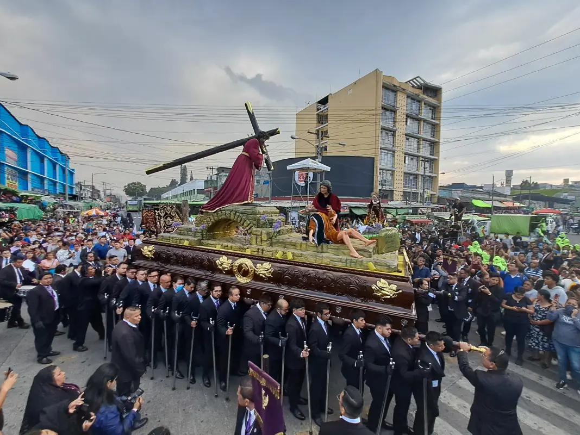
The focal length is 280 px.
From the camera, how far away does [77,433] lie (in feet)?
9.73

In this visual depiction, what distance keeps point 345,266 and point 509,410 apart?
3167mm

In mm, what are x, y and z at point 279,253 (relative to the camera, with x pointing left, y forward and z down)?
(227, 6517, 839)

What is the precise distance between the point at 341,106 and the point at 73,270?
122 ft

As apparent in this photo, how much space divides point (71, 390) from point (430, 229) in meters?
23.8

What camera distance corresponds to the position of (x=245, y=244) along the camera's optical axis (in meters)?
7.26

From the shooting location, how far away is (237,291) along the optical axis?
5805 mm

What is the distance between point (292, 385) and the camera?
514 centimetres

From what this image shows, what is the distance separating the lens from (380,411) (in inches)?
176

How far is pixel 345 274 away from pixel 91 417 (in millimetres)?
4258

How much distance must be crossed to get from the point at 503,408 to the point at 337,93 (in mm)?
40791

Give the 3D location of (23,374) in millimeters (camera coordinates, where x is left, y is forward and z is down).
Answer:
(5464, 5937, 3217)

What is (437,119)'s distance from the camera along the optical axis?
42.1 meters

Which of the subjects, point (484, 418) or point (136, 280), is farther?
point (136, 280)

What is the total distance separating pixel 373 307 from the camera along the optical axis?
521cm

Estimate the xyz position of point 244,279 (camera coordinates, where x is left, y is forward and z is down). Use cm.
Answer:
(105, 666, 147)

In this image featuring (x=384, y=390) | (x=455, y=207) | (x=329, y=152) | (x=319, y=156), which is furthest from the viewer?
(x=329, y=152)

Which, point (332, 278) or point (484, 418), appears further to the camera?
point (332, 278)

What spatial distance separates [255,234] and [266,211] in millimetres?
783

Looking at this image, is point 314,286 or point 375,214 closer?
point 314,286

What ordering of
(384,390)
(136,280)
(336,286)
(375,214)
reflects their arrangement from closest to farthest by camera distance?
(384,390), (336,286), (136,280), (375,214)

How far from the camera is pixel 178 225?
9.94m

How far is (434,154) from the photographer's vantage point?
141 feet
